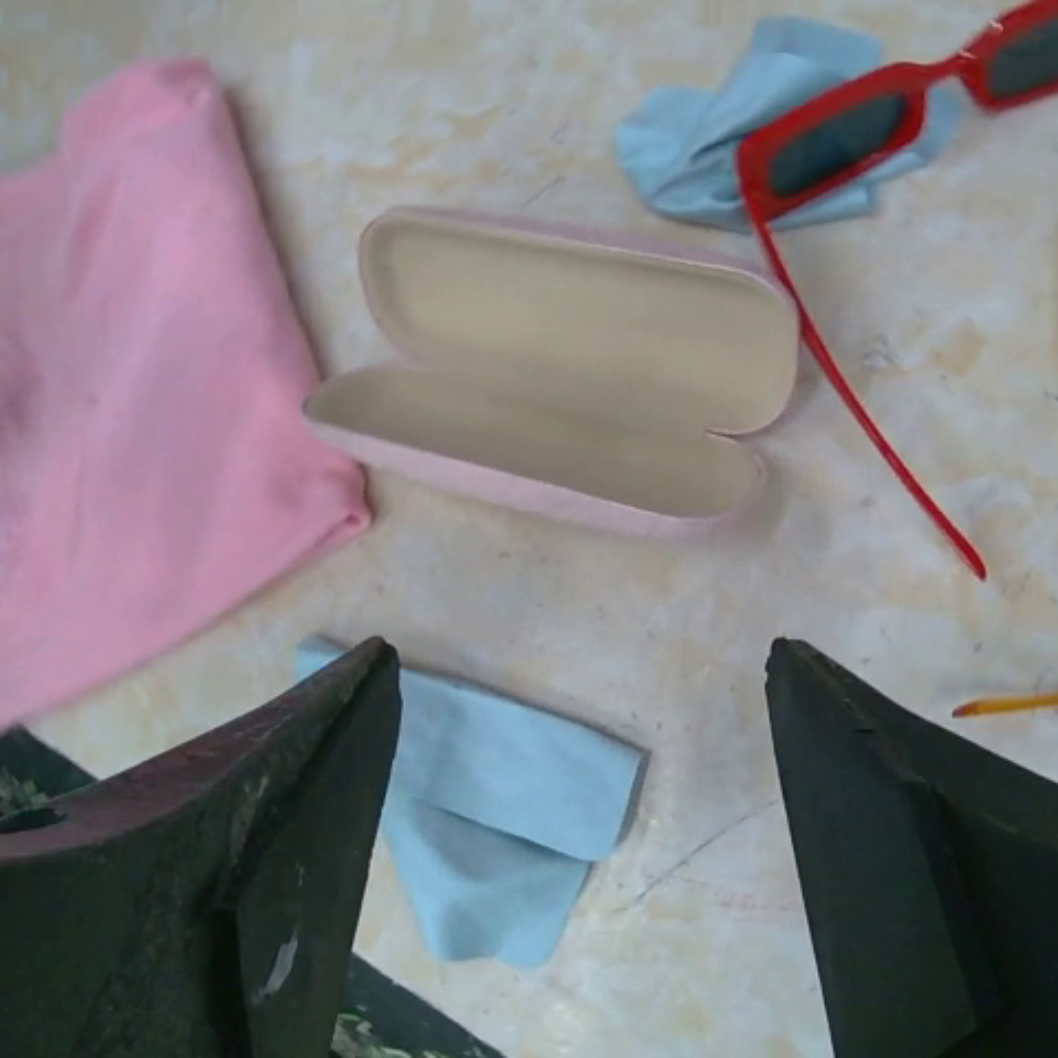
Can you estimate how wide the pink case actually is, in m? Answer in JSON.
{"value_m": 0.089}
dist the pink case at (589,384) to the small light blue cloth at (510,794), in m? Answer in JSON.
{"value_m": 0.146}
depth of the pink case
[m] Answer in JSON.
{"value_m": 0.313}
